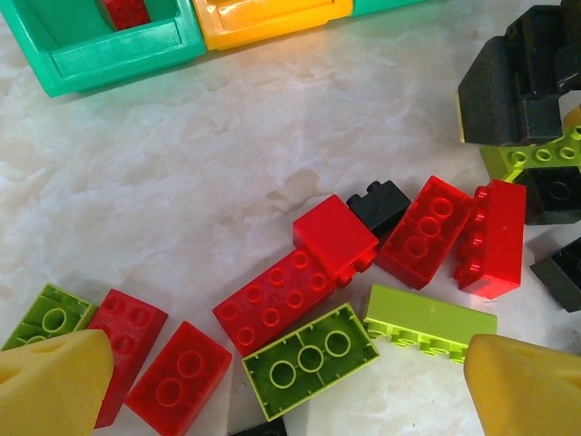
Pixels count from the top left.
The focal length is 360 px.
> How far does the camera sit from the point at x=166, y=361 in cm? No need to be exact. Spell it out.
Eighteen centimetres
> Out of the point at x=132, y=416 and the point at x=256, y=36, which one is the farther away?
The point at x=256, y=36
> Find the distance between the point at x=575, y=314 and the camera. Report lengths in cm. No need to be exact. Spell it out.
Twenty-one centimetres
> Which would the camera see as farther away: the point at x=90, y=218 or the point at x=323, y=366?
The point at x=90, y=218
> How far away does the point at x=149, y=37 sit from the point where this was shot in cm? No need to be exact. Spell it out.
Twenty-six centimetres
